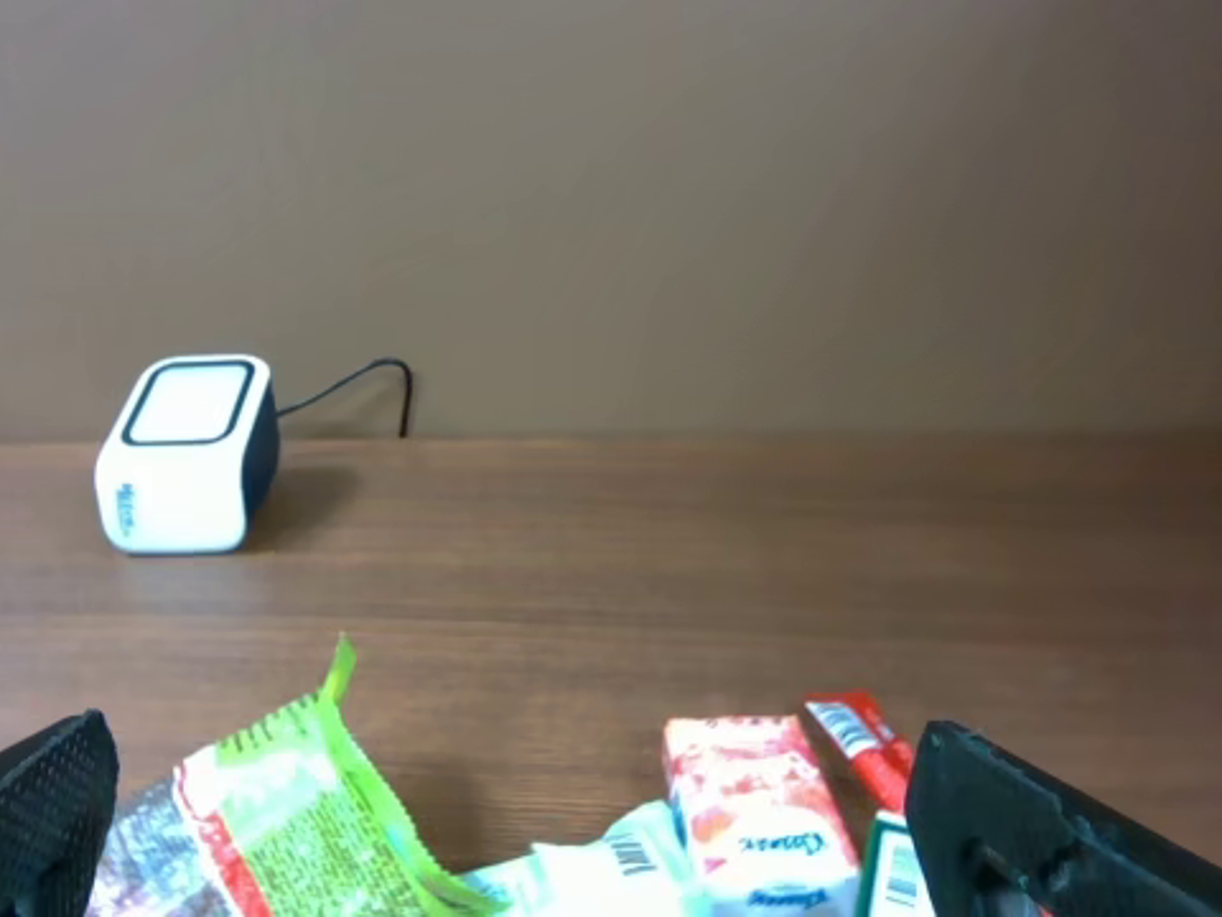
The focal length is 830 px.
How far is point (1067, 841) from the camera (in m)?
0.068
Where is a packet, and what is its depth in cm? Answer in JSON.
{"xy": [759, 824], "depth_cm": 26.2}
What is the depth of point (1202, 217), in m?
0.538
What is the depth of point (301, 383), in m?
0.637
